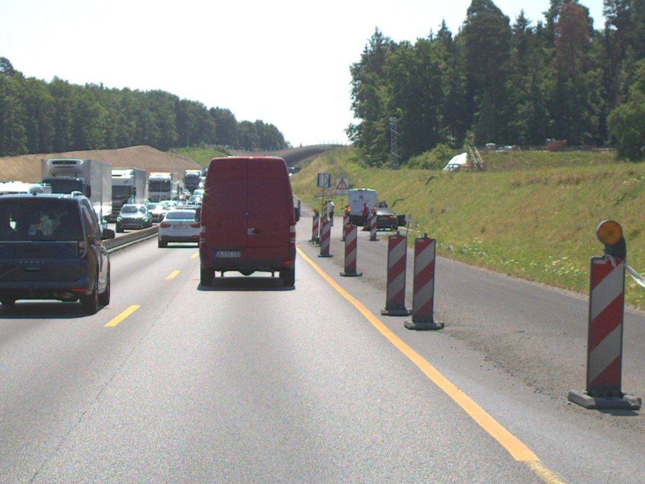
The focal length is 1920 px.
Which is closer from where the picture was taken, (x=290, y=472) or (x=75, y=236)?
(x=290, y=472)

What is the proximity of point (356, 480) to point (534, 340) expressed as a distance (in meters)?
12.7

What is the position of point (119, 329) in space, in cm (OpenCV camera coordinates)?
(-266, 114, 2507)

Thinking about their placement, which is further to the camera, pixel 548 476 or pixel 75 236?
pixel 75 236

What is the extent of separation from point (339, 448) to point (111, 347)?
949cm

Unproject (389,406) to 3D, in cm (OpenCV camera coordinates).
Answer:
(54, 131, 1534)

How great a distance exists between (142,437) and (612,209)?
52795 mm

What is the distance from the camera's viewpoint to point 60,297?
27612 mm

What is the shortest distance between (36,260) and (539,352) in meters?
8.68

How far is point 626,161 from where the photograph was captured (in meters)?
77.4

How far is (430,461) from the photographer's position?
1219 cm

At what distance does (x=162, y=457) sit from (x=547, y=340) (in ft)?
39.7

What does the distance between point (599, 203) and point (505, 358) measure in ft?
161

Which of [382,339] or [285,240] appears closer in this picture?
[382,339]

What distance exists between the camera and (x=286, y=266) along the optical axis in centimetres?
3779

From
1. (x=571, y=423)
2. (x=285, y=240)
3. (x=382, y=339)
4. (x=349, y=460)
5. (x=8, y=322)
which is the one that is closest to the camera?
(x=349, y=460)

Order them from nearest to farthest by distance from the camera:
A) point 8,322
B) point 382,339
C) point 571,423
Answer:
point 571,423 < point 382,339 < point 8,322

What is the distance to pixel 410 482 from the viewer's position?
11119 mm

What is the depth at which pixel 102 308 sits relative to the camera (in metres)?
27.8

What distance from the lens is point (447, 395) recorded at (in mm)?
16407

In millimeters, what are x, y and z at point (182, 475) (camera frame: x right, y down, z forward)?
(-825, 1365, 11254)

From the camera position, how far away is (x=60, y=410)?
14824 millimetres

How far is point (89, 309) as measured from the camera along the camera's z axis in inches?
1166
